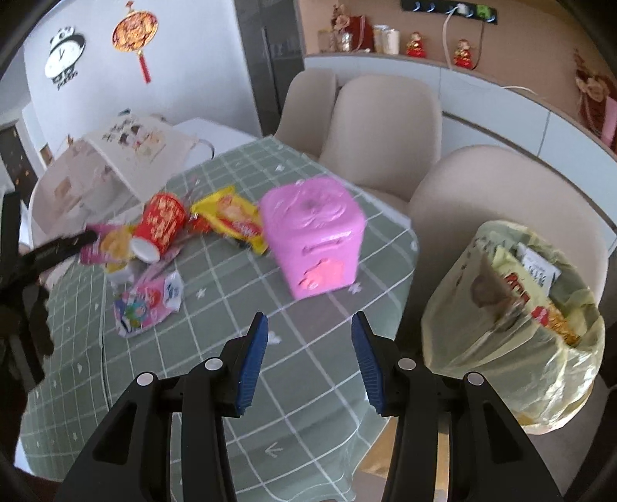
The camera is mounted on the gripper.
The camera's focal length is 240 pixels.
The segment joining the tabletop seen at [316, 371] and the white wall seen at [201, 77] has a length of 2.140 metres.
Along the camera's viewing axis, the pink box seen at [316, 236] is 0.174 metres out.
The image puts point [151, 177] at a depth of 0.457 metres.
